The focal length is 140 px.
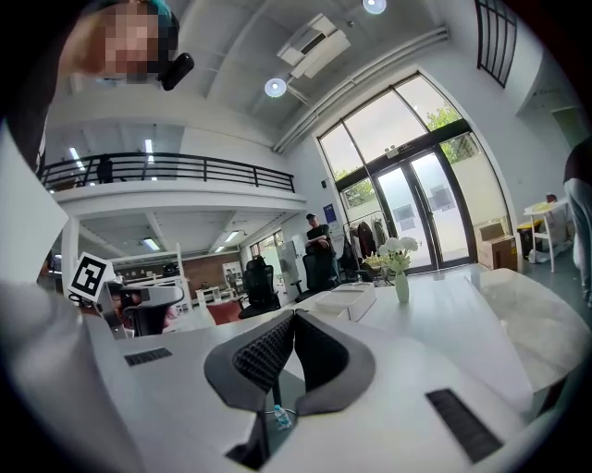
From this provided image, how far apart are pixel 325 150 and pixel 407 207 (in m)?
2.978

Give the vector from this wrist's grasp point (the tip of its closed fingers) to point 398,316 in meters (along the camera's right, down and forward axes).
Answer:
(0.385, 0.228, 0.309)

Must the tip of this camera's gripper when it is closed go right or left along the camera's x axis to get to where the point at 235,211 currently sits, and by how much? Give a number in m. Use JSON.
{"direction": "left", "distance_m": 1.510}

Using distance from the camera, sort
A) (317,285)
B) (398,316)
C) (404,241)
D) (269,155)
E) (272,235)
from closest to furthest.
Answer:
(398,316)
(404,241)
(317,285)
(269,155)
(272,235)

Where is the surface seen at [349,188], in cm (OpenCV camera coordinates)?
(144.7, -144.2, 358.1)

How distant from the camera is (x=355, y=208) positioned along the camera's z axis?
11.516ft

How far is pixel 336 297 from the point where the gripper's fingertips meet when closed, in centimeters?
66.4

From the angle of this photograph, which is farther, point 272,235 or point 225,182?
point 272,235

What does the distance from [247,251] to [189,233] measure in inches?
102.41

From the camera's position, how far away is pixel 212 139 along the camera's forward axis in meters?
3.040

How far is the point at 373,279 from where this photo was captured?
302.2 cm

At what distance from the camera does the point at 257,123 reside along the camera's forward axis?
3975 millimetres

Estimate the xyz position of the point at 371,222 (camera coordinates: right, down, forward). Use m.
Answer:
(1.592, -0.406, 2.757)

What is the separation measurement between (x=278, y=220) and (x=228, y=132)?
11.159ft

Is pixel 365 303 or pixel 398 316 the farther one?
pixel 365 303

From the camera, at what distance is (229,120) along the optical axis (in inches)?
129.62

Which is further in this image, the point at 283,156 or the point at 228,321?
the point at 283,156

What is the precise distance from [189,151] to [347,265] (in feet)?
15.709

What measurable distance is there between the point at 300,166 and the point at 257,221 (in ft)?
7.946

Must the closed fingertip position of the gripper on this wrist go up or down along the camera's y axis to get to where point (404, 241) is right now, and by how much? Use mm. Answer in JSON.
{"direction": "up", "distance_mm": 52}

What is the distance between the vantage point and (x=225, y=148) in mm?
3255

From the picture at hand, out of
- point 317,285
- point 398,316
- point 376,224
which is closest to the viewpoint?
point 398,316

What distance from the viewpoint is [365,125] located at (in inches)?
114.96

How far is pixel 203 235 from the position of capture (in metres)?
4.471

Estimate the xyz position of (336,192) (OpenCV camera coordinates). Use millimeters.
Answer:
(1098, -1349, 3676)

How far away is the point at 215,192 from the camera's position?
8.240ft

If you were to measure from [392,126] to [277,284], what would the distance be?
636.2 centimetres
